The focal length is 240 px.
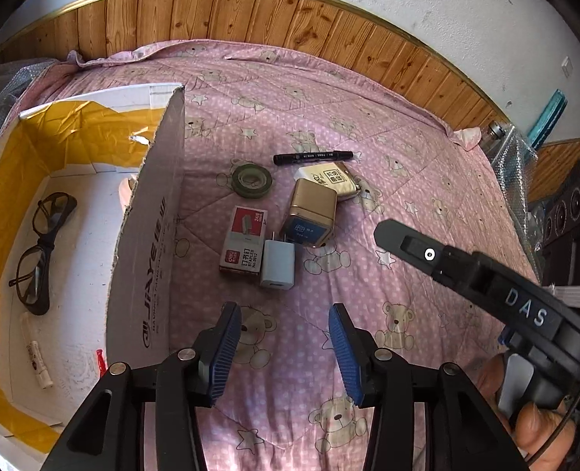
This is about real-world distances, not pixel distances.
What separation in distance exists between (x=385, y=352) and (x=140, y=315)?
0.397 ft

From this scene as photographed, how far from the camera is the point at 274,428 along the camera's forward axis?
160 mm

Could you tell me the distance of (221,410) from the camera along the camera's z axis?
0.514 feet

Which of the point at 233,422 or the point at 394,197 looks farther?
the point at 394,197

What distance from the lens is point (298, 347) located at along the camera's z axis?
20.6 centimetres

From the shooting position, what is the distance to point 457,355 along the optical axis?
245 mm

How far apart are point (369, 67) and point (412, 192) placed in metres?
0.383

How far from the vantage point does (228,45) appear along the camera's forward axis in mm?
407

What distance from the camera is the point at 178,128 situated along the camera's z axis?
0.584ft

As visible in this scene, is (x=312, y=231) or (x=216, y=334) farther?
(x=312, y=231)

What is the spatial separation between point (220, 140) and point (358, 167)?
0.216 metres

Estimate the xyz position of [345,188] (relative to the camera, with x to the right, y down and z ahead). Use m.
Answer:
(0.070, -0.060, 0.292)

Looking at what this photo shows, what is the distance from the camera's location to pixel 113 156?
21.5 cm

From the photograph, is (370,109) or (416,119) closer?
(370,109)

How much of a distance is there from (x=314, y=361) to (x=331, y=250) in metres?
0.124

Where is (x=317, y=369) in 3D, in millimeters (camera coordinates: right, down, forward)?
(26, 125, 199)

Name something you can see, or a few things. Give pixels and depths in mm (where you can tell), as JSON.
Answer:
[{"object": "small white tube", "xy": [37, 359]}, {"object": "tin", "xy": [312, 211], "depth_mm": 231}, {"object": "white charger", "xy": [277, 264], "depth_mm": 222}, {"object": "cardboard box", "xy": [148, 232], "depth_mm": 128}, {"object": "bed", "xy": [421, 146], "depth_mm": 497}]

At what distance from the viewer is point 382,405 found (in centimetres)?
5.1
